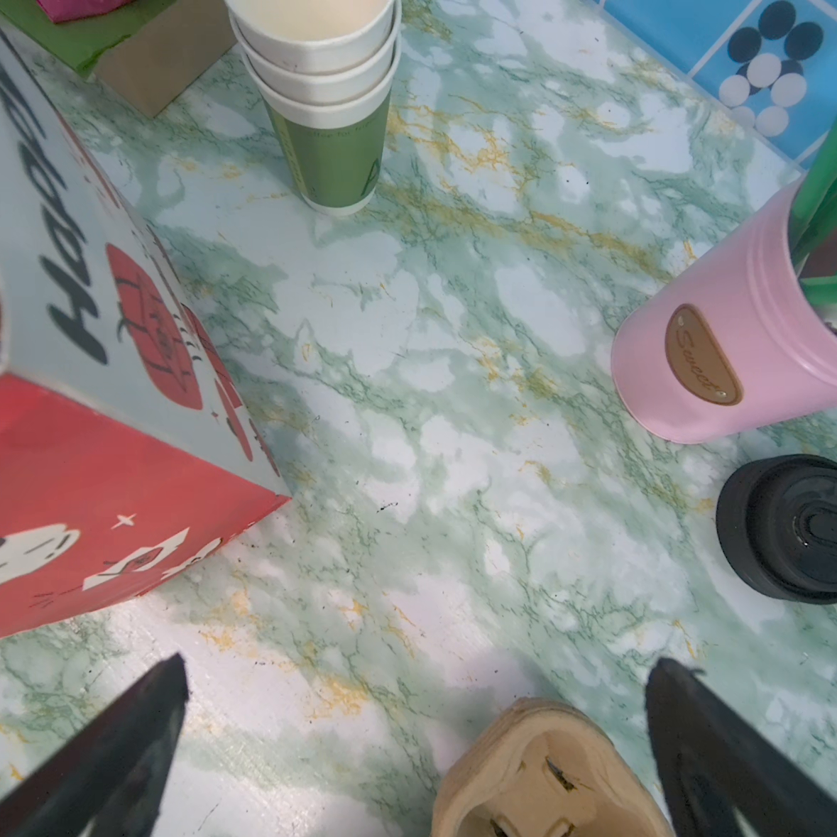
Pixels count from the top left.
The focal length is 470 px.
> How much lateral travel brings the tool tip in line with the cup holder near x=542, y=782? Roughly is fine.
right: 8 cm
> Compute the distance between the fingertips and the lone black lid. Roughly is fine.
33 cm
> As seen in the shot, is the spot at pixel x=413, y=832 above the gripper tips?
no
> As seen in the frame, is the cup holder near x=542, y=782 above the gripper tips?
no
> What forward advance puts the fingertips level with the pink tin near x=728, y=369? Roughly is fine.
18 cm
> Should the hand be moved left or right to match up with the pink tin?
right
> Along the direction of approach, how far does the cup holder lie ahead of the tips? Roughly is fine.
9 cm
